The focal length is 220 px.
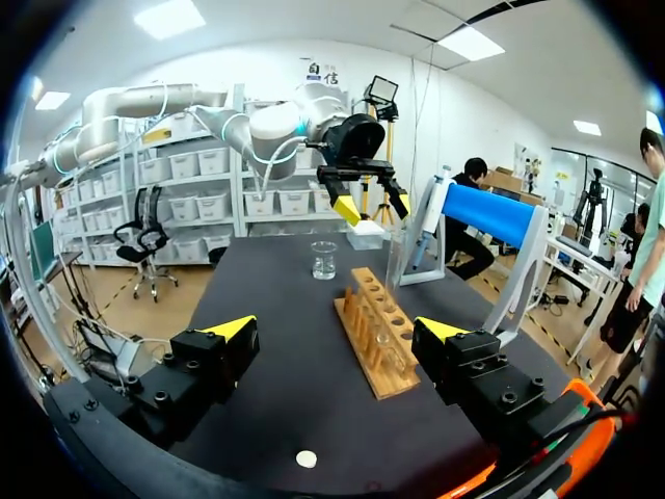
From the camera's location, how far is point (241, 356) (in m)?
0.083

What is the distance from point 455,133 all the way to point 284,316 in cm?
328.9

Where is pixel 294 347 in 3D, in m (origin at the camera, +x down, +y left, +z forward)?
(0.179, 0.072, 0.340)

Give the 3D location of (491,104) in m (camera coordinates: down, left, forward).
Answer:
(-2.346, -2.632, 2.454)

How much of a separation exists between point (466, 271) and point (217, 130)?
188.5 cm

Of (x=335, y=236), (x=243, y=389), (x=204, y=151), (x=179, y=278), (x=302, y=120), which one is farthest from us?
(x=179, y=278)

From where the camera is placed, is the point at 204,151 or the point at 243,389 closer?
the point at 243,389

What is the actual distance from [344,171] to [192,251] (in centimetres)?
209.4

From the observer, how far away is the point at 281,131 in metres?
0.387

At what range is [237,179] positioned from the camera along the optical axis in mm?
1753

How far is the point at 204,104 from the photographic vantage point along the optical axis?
0.537m

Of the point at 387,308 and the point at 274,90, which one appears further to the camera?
the point at 274,90

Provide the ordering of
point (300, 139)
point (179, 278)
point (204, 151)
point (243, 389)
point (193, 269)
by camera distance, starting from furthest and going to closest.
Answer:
1. point (193, 269)
2. point (179, 278)
3. point (204, 151)
4. point (300, 139)
5. point (243, 389)

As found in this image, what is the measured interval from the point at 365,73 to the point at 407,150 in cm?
111.9

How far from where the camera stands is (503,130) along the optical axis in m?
2.664

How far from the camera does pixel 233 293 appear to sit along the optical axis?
47.0 centimetres

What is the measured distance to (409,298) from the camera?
481 mm

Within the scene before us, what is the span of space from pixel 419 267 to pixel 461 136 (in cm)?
300.8

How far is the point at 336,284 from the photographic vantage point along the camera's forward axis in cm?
53.9

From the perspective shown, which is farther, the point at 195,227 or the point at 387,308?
the point at 195,227

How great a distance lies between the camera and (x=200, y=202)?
1673mm

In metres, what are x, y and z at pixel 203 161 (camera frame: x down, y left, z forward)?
(-0.734, 1.210, 1.621)

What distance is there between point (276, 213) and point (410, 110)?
2074mm
